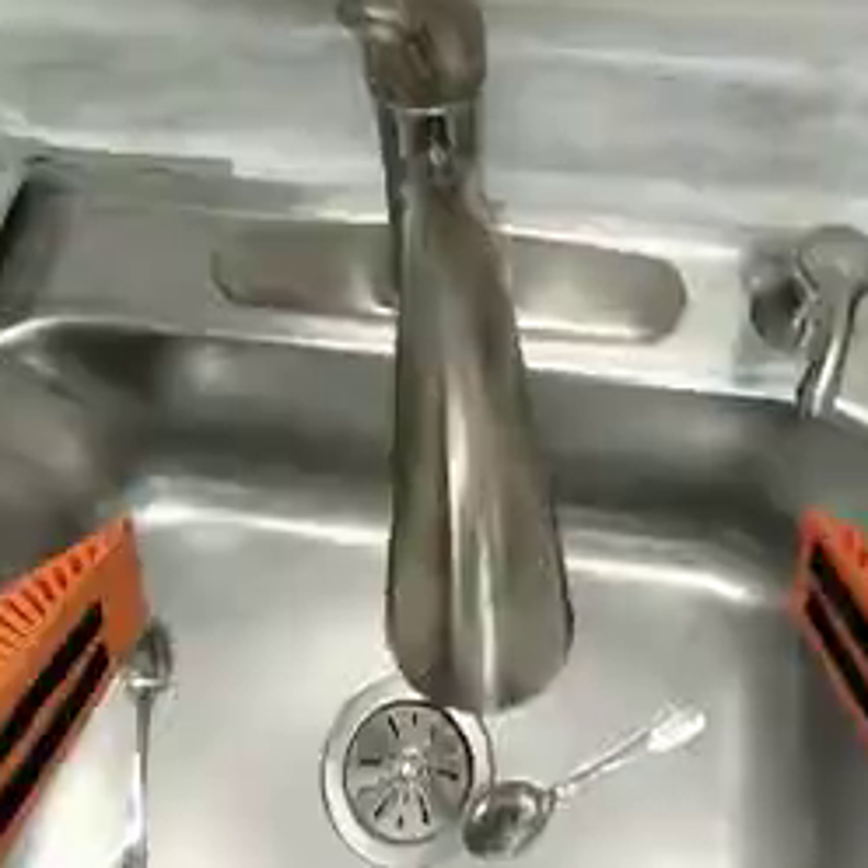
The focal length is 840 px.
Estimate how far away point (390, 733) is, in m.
0.563
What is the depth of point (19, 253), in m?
0.485
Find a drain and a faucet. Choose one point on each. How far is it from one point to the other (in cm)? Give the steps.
Drain: at (404, 761), depth ~ 55.6 cm
Faucet: at (474, 561), depth ~ 21.0 cm
Offset across the image ~ 22.4 cm
Depth offset = 55.6 - 21.0 = 34.6 cm
Total distance = sqrt(offset across the image**2 + depth offset**2) = sqrt(22.4**2 + 34.6**2) = 41.2 cm
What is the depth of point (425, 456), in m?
0.220
